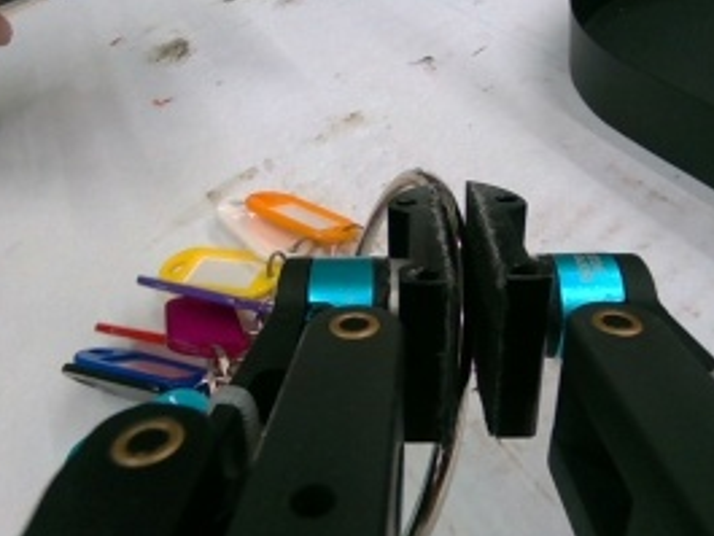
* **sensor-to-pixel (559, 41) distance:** 26.2 cm
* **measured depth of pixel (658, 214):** 18.4 cm
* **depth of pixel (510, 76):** 25.3 cm
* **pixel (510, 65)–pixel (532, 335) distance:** 20.8 cm
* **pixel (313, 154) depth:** 24.8 cm
